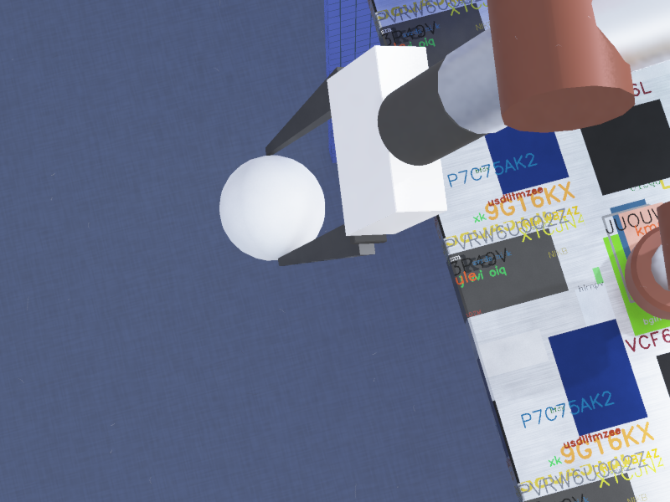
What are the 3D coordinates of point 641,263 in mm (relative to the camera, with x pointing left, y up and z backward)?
(-251, -10, -1212)

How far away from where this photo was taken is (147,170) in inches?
84.25

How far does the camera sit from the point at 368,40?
172.4 cm

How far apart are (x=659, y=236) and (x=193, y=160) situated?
1046 millimetres

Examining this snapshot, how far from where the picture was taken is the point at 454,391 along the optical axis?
2.06 metres

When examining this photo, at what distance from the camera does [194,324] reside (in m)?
2.08

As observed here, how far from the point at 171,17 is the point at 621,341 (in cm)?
116.0

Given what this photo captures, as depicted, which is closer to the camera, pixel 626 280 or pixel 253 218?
pixel 253 218

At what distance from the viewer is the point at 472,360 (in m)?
2.07

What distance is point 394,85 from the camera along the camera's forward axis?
76.7cm

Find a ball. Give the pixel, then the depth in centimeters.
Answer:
[271,207], 90.2 centimeters

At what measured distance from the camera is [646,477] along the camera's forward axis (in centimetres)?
120.4

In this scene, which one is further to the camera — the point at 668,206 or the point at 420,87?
the point at 668,206

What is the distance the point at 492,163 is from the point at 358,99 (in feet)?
1.64

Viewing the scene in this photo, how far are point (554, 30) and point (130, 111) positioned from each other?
5.250ft

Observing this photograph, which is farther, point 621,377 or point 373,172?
point 621,377

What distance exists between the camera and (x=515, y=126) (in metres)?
0.65

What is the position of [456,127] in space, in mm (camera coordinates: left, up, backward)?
(-58, 59, -702)
